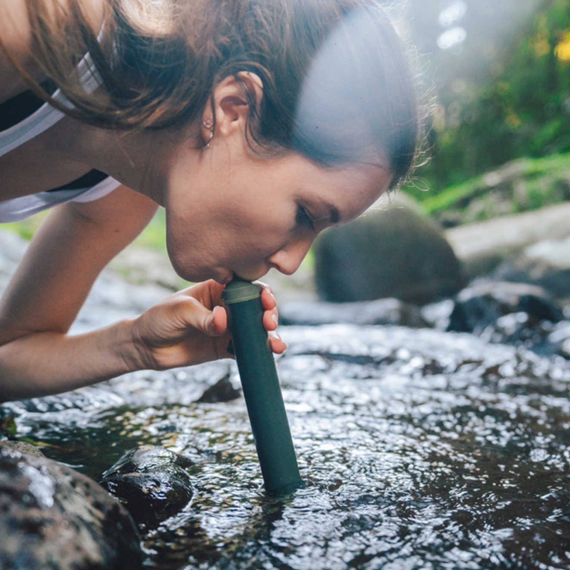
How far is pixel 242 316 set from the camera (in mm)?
1523

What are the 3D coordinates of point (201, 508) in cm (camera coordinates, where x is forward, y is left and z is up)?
(133, 20, -52)

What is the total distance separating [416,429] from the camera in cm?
199

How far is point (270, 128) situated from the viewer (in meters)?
1.39

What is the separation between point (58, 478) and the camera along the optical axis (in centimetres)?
110

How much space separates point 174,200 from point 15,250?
18.6ft

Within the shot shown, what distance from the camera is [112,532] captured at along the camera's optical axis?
107 cm

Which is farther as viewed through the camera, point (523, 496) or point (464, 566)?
point (523, 496)

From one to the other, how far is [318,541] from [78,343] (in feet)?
3.95

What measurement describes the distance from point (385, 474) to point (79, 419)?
115 centimetres

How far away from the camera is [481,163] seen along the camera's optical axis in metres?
14.7

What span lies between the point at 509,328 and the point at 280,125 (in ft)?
11.2

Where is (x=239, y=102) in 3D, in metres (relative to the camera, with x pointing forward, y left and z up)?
(1.41, 0.11, 0.45)

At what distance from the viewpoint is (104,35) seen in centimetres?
142

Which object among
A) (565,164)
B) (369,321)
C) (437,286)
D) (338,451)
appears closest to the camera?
(338,451)

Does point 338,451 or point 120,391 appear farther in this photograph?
point 120,391

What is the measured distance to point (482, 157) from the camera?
48.3 ft

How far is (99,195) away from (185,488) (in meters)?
1.19

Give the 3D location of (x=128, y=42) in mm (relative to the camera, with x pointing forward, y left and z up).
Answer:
(1409, 383, 595)

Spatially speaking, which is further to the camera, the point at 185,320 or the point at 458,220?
the point at 458,220

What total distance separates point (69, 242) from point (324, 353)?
181 cm

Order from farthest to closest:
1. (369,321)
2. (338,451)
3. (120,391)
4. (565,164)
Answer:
1. (565,164)
2. (369,321)
3. (120,391)
4. (338,451)

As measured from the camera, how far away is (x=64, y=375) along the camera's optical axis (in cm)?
197
